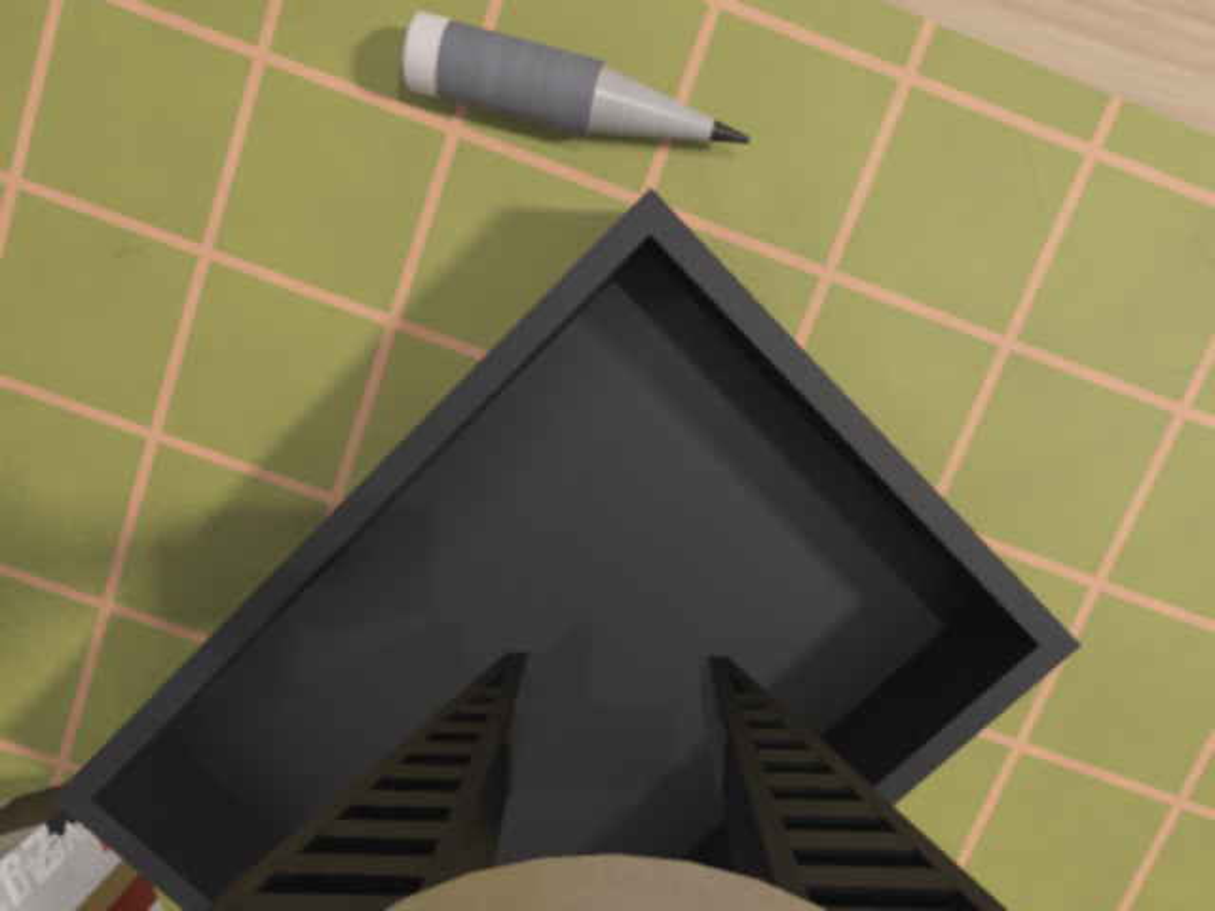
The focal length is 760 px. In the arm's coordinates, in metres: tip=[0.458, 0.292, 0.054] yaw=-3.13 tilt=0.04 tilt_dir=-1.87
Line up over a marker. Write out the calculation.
Marker: pixel (543, 84)
Going straight down, the gripper lands at: (615, 544)
Offset right in the picture ≈ -0.021 m
Offset up in the picture ≈ 0.123 m
Picture right, in the arm's axes = (cos(yaw), sin(yaw)) = (cos(-3.13), sin(-3.13)) = (-1.000, -0.012)
Picture up, in the arm's axes = (-sin(yaw), cos(yaw)) = (0.012, -1.000)
Move = offset right * picture right + offset up * picture up = -0.021 * (-1.000, -0.012) + 0.123 * (0.012, -1.000) = (0.022, -0.123) m
Goal = tip + move = (0.458, 0.292) + (0.022, -0.123) = (0.480, 0.169) m
Length of the move = sqrt(0.022^2 + (-0.123)^2) = 0.125 m
Lined up before the move (within 0.02 m)? 0.125 >= 0.02, so no
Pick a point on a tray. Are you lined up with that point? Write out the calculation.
Tray: pixel (598, 572)
Going straight down, the gripper lands at: (615, 544)
Offset right in the picture ≈ -0.005 m
Offset up in the picture ≈ -0.009 m
Picture right, in the arm's axes = (cos(yaw), sin(yaw)) = (cos(-3.13), sin(-3.13)) = (-1.000, -0.012)
Picture up, in the arm's axes = (-sin(yaw), cos(yaw)) = (0.012, -1.000)
Move = offset right * picture right + offset up * picture up = -0.005 * (-1.000, -0.012) + (-0.009) * (0.012, -1.000) = (0.005, 0.009) m
Goal = tip + move = (0.458, 0.292) + (0.005, 0.009) = (0.463, 0.301) m
Length of the move = sqrt(0.005^2 + 0.009^2) = 0.010 m
Lined up (within 0.02 m)? 0.010 < 0.02, so yes
